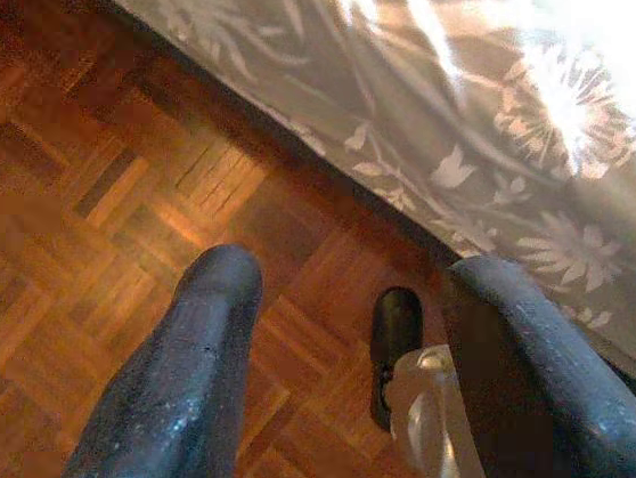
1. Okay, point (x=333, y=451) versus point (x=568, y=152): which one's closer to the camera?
point (x=568, y=152)
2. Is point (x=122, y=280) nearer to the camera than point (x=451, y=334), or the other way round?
point (x=451, y=334)
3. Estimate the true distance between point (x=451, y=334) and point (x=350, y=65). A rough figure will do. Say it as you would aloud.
two hundred sixty-three millimetres
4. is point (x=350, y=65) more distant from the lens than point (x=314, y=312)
no
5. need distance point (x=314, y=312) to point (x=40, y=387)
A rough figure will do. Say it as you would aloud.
four hundred twenty-three millimetres
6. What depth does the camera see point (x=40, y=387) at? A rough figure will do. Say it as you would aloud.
six hundred seventy-one millimetres
